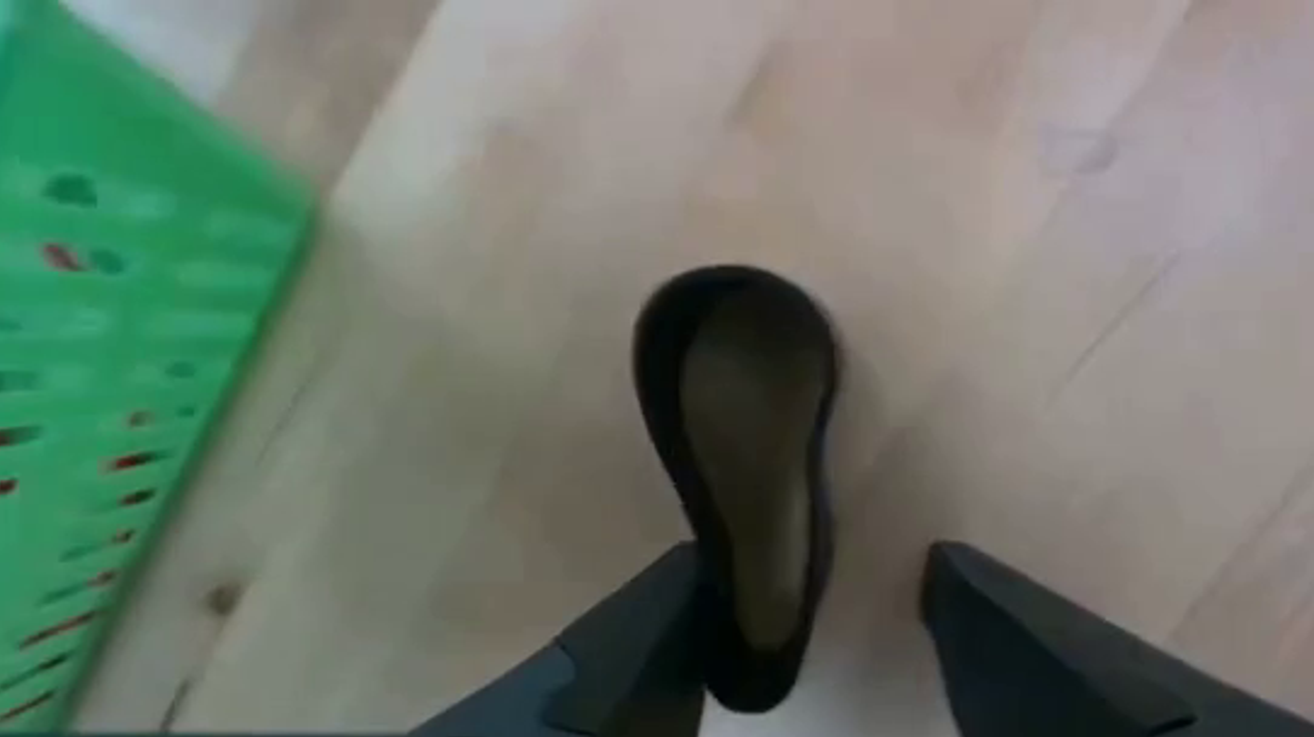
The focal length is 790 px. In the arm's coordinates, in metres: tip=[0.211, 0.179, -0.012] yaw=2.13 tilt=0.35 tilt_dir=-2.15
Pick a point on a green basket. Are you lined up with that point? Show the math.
Green basket: pixel (144, 221)
Going straight down, the gripper lands at: (834, 580)
Offset right in the picture: about -0.073 m
Offset up in the picture: about 0.044 m
Picture right, in the arm's axes = (cos(yaw), sin(yaw)) = (cos(2.13), sin(2.13)) = (-0.531, 0.848)
Picture up, in the arm's axes = (-sin(yaw), cos(yaw)) = (-0.848, -0.531)
Move = offset right * picture right + offset up * picture up = -0.073 * (-0.531, 0.848) + 0.044 * (-0.848, -0.531) = (0.001, -0.085) m
New position = tip + move = (0.211, 0.179) + (0.001, -0.085) = (0.212, 0.094) m
Length of the move = sqrt(0.001^2 + (-0.085)^2) = 0.085 m
Lined up (within 0.02 m)? 0.085 >= 0.02, so no
